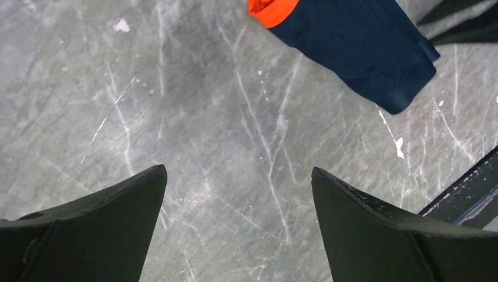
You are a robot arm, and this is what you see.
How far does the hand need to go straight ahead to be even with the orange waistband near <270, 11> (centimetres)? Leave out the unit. 16.1
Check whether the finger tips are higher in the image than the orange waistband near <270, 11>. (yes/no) No.
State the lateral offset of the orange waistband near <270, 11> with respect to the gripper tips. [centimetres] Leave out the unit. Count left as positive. -2.5
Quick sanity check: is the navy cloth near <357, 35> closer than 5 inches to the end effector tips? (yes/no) No.
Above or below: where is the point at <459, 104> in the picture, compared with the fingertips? Above.
